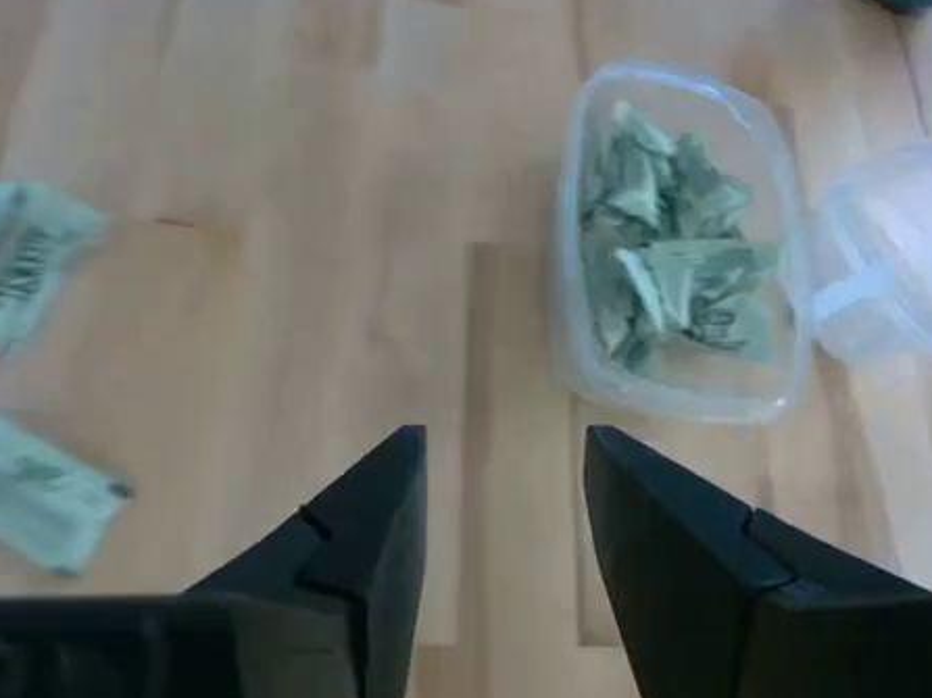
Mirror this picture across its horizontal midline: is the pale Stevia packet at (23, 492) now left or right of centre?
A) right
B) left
B)

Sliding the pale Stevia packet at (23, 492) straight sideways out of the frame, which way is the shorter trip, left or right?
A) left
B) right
A)

